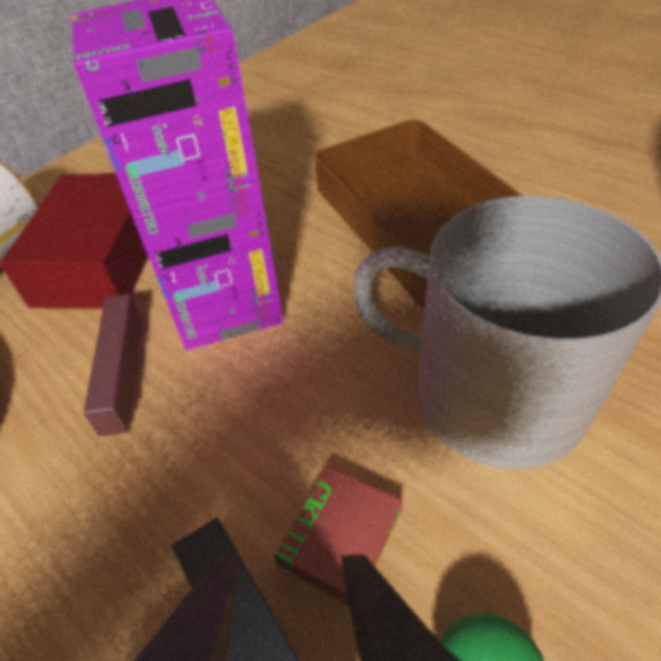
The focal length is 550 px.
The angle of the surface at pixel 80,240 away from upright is 90°.
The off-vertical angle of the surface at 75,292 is 0°.
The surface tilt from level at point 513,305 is 89°.
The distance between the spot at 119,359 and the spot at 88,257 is 81 millimeters.
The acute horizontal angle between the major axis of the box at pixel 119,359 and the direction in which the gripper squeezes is 86°.
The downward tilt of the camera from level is 47°.
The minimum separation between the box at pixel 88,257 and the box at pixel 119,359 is 11 millimeters.
